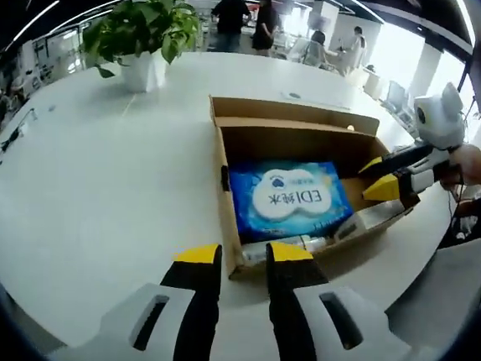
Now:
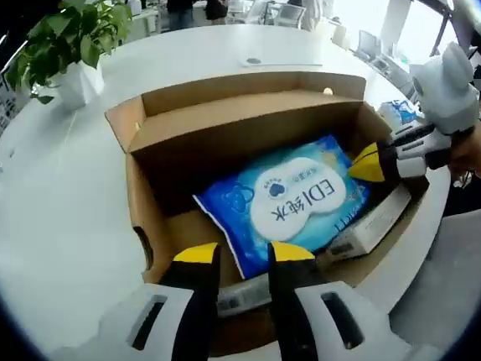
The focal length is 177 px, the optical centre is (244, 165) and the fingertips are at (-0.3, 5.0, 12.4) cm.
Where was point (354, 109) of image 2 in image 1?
[366, 143]
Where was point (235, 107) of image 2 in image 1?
[276, 122]
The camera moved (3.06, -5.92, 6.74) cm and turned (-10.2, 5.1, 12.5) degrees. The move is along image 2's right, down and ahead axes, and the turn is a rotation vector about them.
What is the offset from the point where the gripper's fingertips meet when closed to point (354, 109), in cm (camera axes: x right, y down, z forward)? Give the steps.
Same point in image 1: (366, 143)
Lens distortion: too large to triangulate
Depth by eye ≈ 20.5 cm
Right of the camera ≈ 15.3 cm
Down from the camera ≈ -7.8 cm
Offset = (right, down, depth) - fingertips = (15.3, -7.8, 20.5) - (-0.3, 5.0, 12.4) = (15.6, -12.8, 8.1) cm
Between the fingers? no
